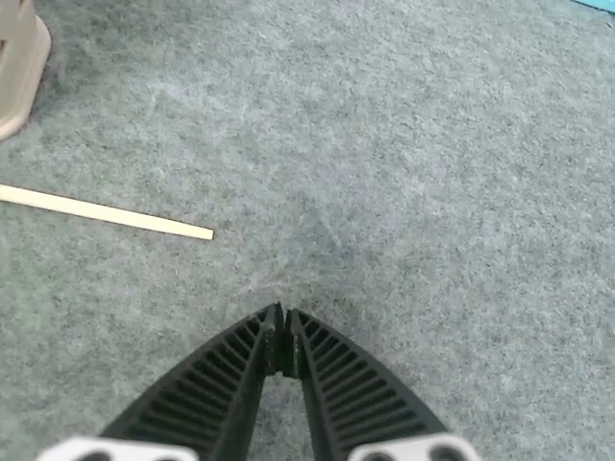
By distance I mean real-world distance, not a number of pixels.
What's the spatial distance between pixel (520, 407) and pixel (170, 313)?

around 17.1 centimetres

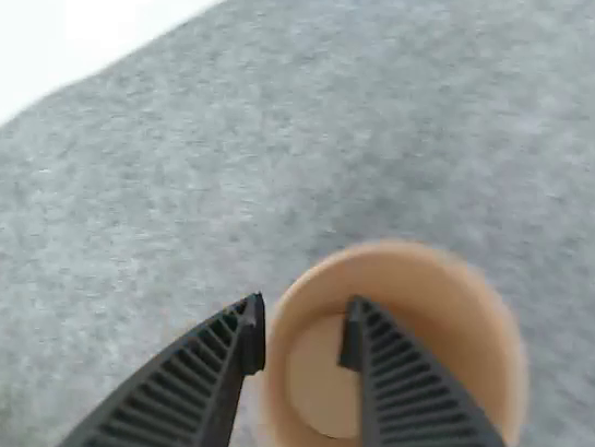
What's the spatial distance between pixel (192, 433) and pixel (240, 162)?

around 20.8 centimetres

